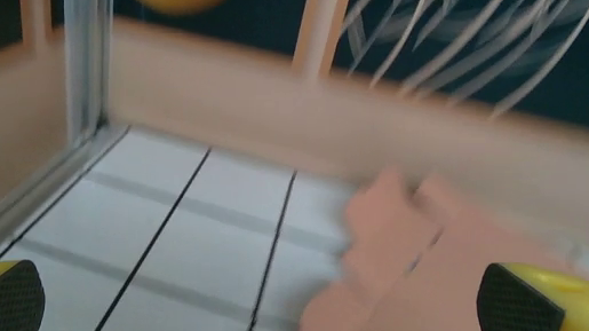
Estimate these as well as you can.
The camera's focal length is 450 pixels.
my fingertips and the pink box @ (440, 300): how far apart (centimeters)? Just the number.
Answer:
34.4
